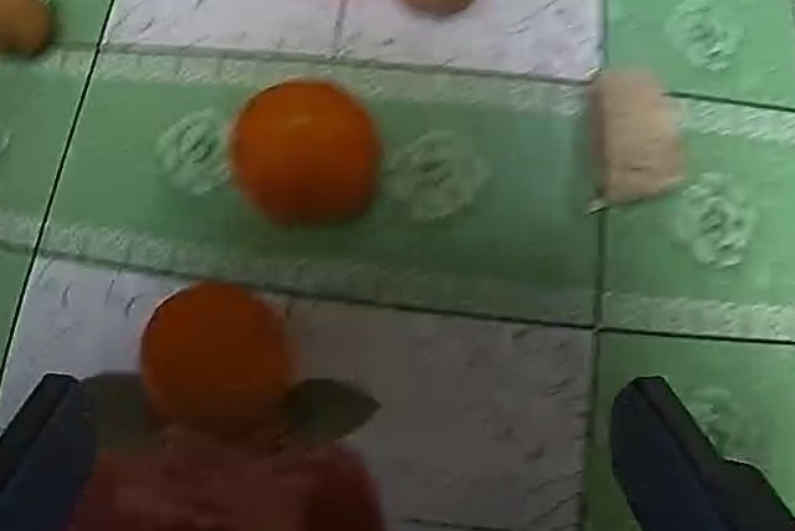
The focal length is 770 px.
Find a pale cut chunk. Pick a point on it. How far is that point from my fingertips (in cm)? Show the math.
Where the fingertips would meet: at (360, 389), depth ≈ 12.9 cm
Pale cut chunk: at (635, 138), depth ≈ 15.0 cm
Forward = object depth - fingertip depth = 15.0 - 12.9 = 2.1 cm
Right of the fingertips ≈ 5.7 cm
Down from the fingertips ≈ -4.5 cm
Straight-line distance = √(forward² + right² + down²) = √(2.1² + 5.7² + (-4.5)²) = 7.6 cm
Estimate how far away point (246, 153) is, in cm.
16.1
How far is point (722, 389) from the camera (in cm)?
14.9
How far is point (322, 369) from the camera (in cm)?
16.2
